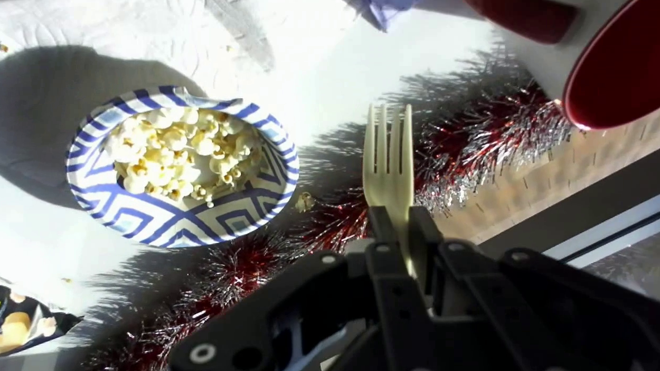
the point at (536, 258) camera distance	118 mm
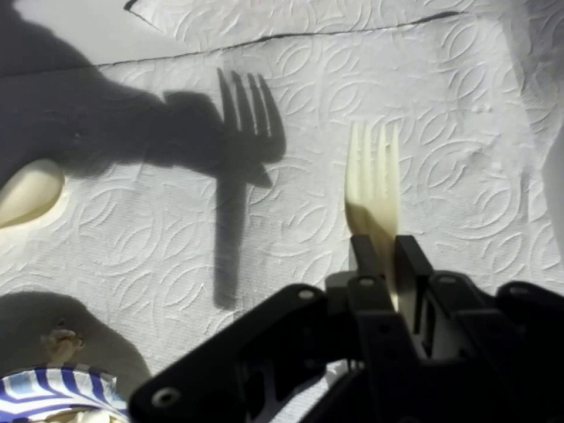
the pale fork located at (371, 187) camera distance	186 mm
